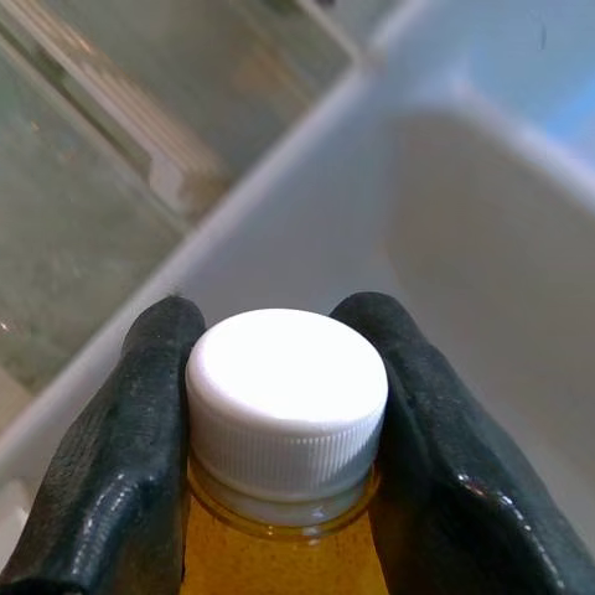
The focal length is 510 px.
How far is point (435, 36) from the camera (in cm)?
12.6
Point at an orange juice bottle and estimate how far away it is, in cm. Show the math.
Position in the image: (288, 389)
Opposite edges: (191, 452), (374, 453)
Span in the image = sqrt((374 - 191)^2 + (453 - 452)^2) = 183 px
Physical span ≈ 2.5 cm
Depth = focal length * physical span / span in the image = 510 * 2.5 / 183 = 7.0 cm
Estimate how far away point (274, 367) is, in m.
0.069
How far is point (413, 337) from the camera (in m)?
0.077
